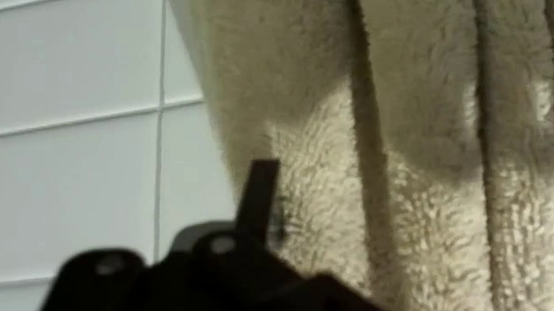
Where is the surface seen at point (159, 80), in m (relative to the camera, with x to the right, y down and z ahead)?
(-0.054, -0.036, 0.304)

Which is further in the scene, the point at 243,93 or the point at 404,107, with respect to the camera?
the point at 243,93

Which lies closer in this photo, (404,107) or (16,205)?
(404,107)

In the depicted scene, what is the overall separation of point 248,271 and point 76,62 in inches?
9.54

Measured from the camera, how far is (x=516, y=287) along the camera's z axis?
5.89 inches

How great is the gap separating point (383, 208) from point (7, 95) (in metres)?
0.243

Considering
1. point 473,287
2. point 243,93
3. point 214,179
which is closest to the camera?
point 473,287

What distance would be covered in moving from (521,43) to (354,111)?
1.77 inches

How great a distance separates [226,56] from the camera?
0.574 feet

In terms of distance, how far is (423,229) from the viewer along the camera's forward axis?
14.4 centimetres

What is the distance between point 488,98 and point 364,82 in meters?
0.031

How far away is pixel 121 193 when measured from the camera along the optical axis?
295 mm

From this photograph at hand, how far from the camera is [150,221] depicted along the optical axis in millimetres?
287

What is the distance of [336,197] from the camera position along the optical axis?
153mm

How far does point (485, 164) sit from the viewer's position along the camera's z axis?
153 mm

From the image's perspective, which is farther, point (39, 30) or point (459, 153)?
point (39, 30)

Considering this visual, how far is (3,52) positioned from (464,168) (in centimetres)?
27.1

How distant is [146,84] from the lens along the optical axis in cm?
30.6

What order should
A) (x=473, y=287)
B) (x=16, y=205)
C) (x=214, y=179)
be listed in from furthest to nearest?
(x=16, y=205)
(x=214, y=179)
(x=473, y=287)

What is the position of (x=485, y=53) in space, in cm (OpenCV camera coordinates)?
(5.2, -2.5, 15.4)

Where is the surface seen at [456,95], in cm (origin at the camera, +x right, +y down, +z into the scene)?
(4.3, -1.4, 14.8)

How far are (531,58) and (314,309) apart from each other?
0.096 meters

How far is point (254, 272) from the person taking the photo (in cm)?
10.8
